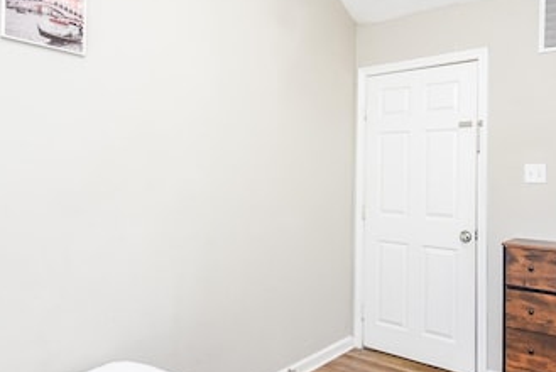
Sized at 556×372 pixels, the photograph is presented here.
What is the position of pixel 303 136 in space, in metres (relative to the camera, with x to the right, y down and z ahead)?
(0.18, -0.33, 3.10)

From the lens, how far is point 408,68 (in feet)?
10.9

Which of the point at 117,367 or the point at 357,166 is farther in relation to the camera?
the point at 357,166

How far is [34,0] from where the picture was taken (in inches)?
70.4

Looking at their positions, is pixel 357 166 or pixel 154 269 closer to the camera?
pixel 154 269

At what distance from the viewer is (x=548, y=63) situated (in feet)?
9.01

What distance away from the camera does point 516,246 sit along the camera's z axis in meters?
2.55

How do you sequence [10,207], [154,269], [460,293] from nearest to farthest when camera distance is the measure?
1. [10,207]
2. [154,269]
3. [460,293]

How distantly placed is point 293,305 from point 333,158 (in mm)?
1056

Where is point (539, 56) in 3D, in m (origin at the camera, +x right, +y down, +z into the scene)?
(1.59, -0.78, 2.78)

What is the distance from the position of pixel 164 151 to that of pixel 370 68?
1.88 meters

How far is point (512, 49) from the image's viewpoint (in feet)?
9.42

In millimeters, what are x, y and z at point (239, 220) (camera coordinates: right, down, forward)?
(-204, 188, 2647)

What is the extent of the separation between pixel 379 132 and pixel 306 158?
0.69 m

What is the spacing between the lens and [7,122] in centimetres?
174

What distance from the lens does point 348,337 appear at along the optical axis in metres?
3.59

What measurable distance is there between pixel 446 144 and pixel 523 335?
126cm

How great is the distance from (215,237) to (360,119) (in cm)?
161

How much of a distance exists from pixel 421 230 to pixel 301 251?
87 centimetres

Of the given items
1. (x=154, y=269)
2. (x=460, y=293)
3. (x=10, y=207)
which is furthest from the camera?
(x=460, y=293)

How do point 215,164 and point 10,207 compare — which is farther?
point 215,164

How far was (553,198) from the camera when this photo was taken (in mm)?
2731

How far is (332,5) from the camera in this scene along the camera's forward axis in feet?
10.9
